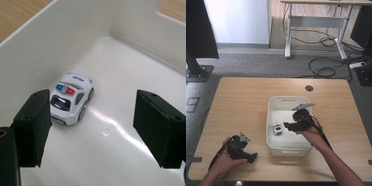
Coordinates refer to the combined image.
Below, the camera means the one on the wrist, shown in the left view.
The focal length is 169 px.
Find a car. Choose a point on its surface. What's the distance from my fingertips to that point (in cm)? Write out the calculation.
Where the fingertips would meet: at (91, 105), depth ≈ 11.2 cm
Car: at (70, 99), depth ≈ 17.8 cm
Ahead = object depth - fingertip depth = 17.8 - 11.2 = 6.6 cm
Right of the fingertips ≈ -1.6 cm
Down from the fingertips ≈ -0.2 cm
Distance = √(ahead² + right² + down²) = √(6.6² + (-1.6)² + (-0.2)²) = 6.8 cm
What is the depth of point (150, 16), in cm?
19.3
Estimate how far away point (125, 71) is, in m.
0.219
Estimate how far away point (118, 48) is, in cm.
23.6
